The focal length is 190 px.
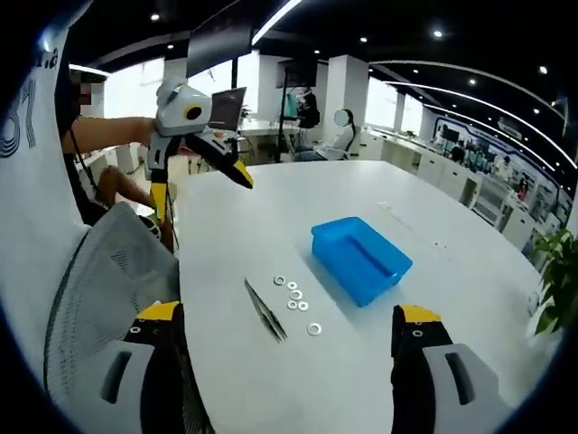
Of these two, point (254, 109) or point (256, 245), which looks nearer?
point (256, 245)

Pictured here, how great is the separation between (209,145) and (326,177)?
0.557 meters

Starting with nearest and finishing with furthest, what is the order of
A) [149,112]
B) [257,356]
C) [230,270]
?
[257,356]
[230,270]
[149,112]

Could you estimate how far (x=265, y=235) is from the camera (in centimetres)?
40.8

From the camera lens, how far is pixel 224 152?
26.9 cm

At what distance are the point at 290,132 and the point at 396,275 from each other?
2269 millimetres

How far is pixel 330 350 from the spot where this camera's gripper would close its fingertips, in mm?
146

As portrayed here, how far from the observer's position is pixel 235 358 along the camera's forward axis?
0.189 meters

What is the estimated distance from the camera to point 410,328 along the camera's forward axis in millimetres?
71

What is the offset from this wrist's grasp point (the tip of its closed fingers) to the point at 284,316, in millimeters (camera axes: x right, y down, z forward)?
(-12, 75, 128)

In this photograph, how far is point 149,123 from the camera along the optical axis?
20.4 centimetres

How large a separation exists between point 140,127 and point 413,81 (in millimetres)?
6134

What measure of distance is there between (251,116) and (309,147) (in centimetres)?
213.6

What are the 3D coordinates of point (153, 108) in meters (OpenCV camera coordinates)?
(-2.933, -2.398, 2.744)

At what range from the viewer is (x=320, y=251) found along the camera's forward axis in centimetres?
34.5

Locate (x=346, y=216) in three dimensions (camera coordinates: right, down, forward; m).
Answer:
(0.150, -0.013, 0.499)

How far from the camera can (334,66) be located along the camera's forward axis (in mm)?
3248

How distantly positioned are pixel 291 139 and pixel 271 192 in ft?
6.509

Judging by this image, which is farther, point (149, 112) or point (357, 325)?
point (149, 112)

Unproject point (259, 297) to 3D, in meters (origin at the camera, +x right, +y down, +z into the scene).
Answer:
(-0.048, 0.117, 0.275)

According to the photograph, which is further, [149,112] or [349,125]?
[149,112]

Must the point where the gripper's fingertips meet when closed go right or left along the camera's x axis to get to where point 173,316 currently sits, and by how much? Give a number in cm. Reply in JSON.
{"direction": "left", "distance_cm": 6.9}

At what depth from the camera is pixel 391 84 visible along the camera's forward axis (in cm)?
397.8

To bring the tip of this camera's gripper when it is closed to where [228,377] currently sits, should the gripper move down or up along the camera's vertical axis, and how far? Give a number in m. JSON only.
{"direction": "down", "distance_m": 0.127}

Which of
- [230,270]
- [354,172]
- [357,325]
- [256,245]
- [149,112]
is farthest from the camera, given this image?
[149,112]

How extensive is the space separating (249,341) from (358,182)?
697mm

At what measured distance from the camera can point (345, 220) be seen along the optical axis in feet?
1.266
